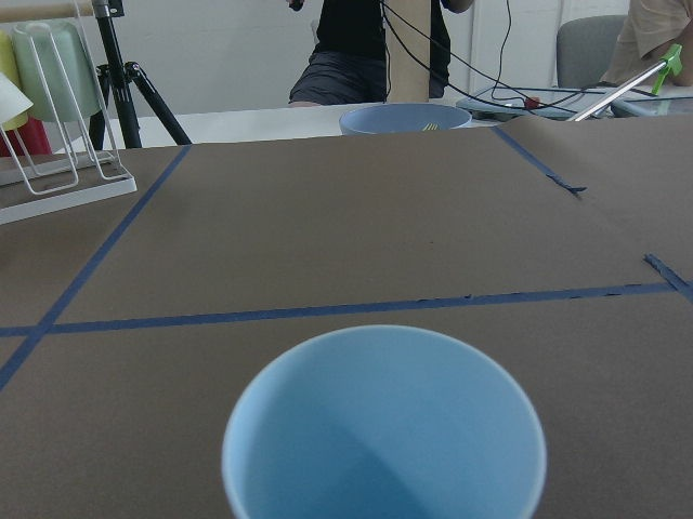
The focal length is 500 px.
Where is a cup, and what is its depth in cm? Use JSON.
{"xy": [384, 425], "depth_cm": 18.7}
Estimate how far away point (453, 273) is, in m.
0.35
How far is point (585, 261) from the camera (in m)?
0.35
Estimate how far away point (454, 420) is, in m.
0.18
